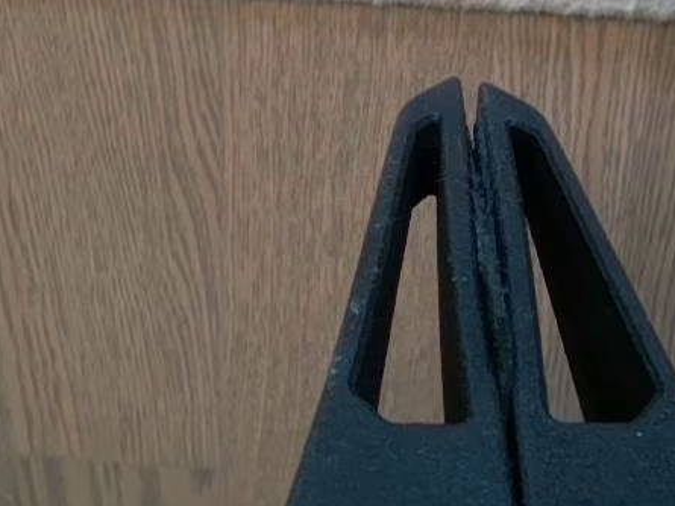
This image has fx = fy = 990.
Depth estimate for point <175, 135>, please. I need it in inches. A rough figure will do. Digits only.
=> 19
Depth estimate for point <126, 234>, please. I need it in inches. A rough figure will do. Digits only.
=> 20
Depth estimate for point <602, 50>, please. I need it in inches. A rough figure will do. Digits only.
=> 18
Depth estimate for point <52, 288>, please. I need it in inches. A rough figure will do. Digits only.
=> 21
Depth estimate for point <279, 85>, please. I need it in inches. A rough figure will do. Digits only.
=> 18
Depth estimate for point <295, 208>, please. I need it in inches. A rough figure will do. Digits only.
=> 20
